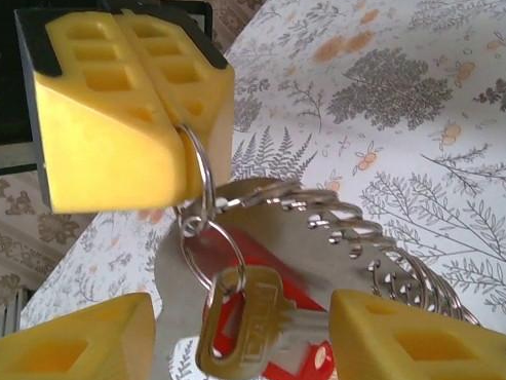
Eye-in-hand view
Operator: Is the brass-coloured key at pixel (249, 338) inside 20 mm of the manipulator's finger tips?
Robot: Yep.
